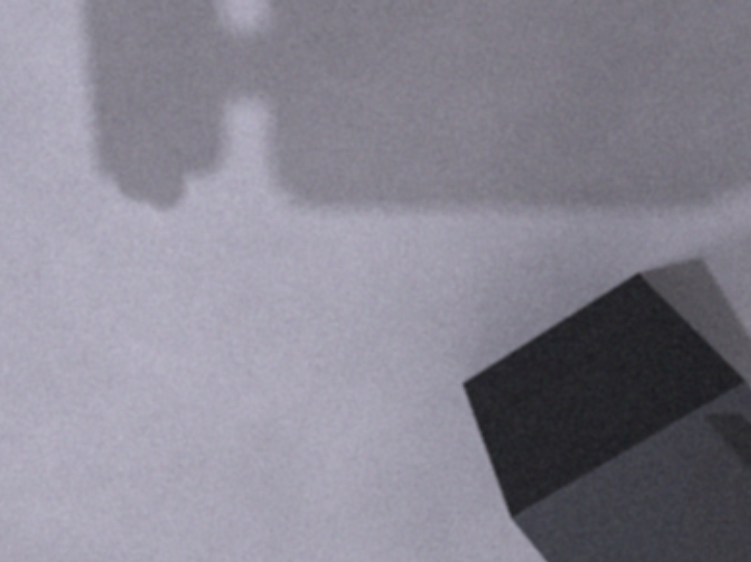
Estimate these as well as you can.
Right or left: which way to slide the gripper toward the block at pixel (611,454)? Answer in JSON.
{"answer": "right"}

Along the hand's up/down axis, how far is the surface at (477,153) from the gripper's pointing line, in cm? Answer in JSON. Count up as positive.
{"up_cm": 1.7}

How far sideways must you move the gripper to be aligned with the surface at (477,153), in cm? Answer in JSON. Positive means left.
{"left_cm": -4.4}

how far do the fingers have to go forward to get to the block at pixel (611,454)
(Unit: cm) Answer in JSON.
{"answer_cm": 6.6}

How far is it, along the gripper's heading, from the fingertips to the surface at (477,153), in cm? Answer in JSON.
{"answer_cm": 12.2}

